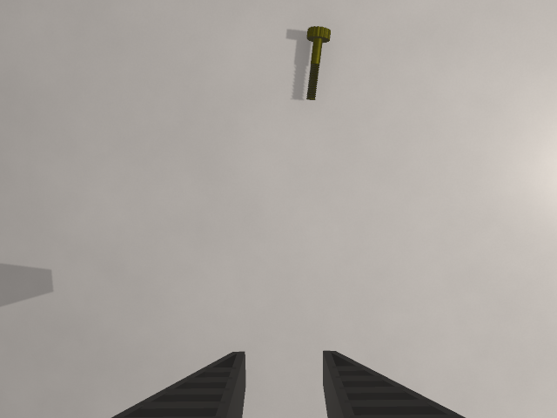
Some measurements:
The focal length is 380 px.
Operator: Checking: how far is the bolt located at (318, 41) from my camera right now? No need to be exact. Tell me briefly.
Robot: About 0.19 metres from the camera.
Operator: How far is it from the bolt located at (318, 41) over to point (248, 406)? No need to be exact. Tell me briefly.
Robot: Somewhere around 0.22 metres.
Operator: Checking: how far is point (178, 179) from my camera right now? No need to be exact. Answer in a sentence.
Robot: It's roughly 0.22 metres from the lens.
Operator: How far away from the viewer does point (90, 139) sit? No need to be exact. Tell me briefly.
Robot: Approximately 0.22 metres.
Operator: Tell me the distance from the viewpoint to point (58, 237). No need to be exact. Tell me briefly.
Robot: Estimated at 0.23 metres.
